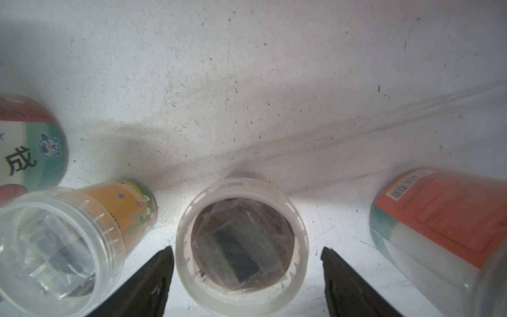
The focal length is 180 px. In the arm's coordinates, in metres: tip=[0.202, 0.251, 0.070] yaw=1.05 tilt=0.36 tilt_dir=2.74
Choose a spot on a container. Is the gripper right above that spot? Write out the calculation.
Container: at (439, 215)
Spot straight below the gripper: (247, 259)
Gap right in the picture ~ 0.114 m
Gap up in the picture ~ 0.019 m
Picture right, in the arm's axes = (cos(yaw), sin(yaw)) = (cos(1.05), sin(1.05)) = (0.498, 0.867)
Picture up, in the arm's axes = (-sin(yaw), cos(yaw)) = (-0.867, 0.498)
Move = gap right * picture right + gap up * picture up = 0.114 * (0.498, 0.867) + 0.019 * (-0.867, 0.498) = (0.040, 0.108) m
Target = tip + move = (0.202, 0.251) + (0.040, 0.108) = (0.242, 0.359) m
Distance to move = sqrt(0.040**2 + 0.108**2) = 0.115 m
Lined up (within 0.02 m)? 0.115 >= 0.02, so no
